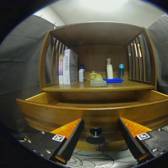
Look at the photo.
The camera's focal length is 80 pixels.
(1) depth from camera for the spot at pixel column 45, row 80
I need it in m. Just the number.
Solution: 0.356
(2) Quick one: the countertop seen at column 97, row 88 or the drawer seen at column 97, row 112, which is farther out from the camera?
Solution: countertop
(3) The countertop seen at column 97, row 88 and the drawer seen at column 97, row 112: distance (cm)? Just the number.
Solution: 15.6
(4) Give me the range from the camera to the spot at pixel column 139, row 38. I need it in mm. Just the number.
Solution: 289
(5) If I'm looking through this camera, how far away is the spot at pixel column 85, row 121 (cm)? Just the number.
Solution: 14.6
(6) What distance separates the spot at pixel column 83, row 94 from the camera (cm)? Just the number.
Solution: 48.3
